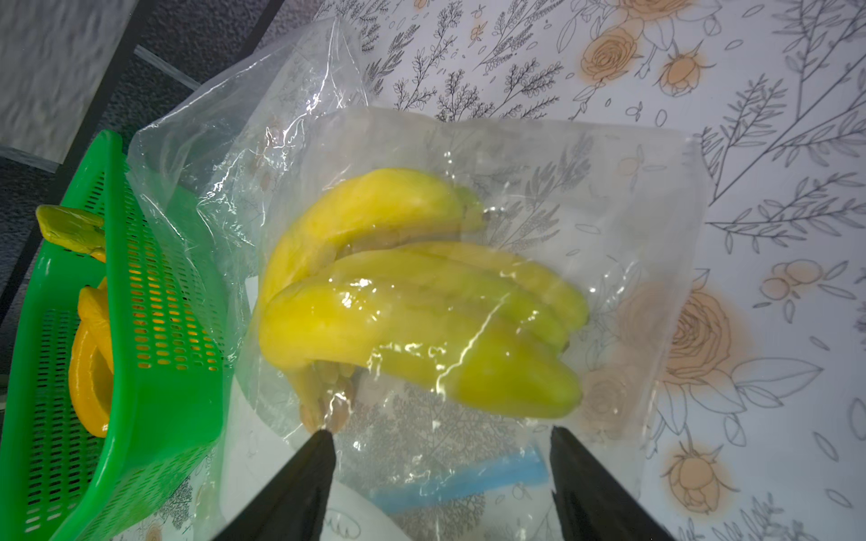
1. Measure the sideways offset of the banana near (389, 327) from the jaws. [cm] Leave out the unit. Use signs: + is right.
-2.0
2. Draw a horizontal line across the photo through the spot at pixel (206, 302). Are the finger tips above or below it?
below
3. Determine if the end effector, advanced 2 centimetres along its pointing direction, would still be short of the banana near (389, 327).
yes
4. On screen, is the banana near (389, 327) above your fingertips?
yes
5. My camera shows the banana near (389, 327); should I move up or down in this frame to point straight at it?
up
